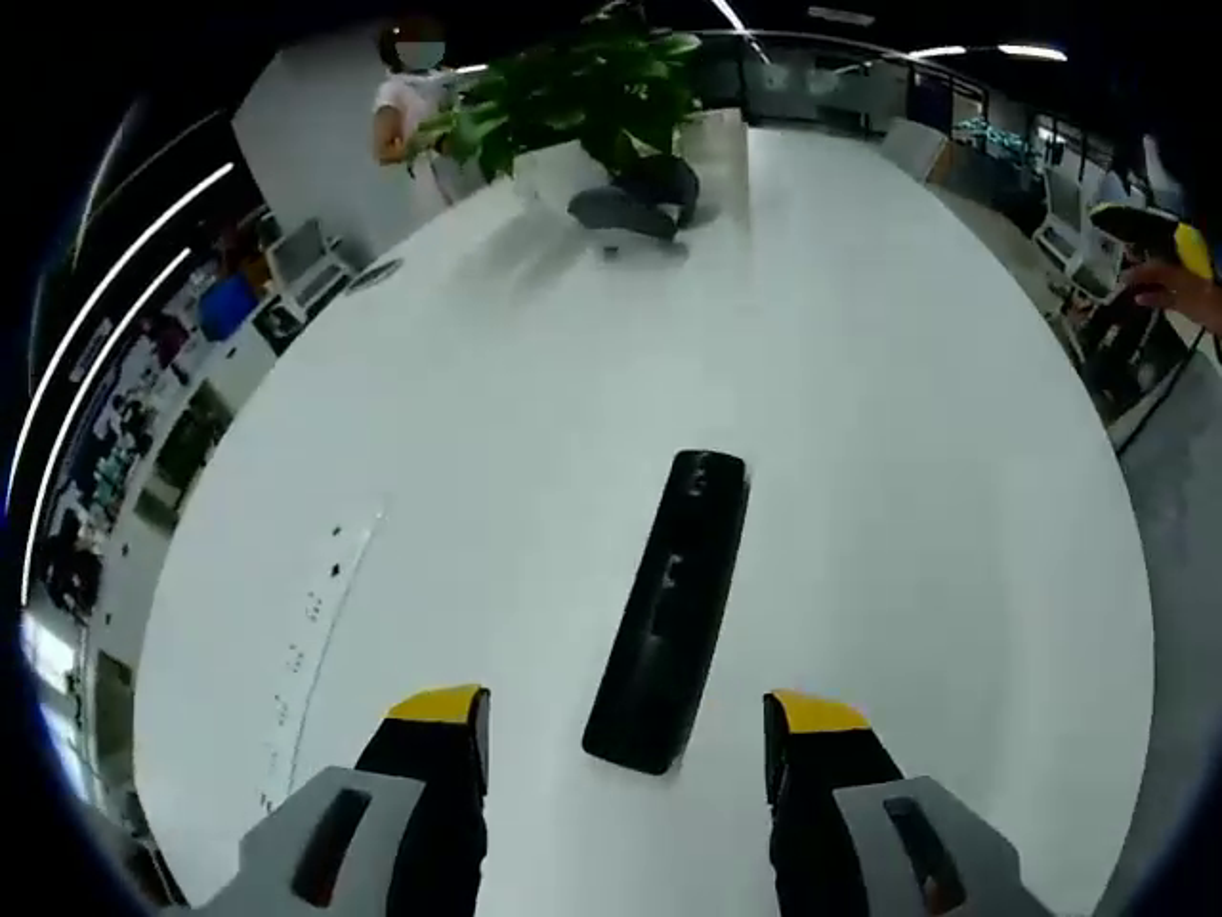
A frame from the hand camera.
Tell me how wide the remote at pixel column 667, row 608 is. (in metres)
Something like 0.043m.

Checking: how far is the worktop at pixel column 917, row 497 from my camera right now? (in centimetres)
The depth is 18.2cm.

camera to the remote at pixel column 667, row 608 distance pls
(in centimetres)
The depth is 17.0cm.

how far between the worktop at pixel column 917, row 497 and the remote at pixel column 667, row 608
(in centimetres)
15.0cm or so.

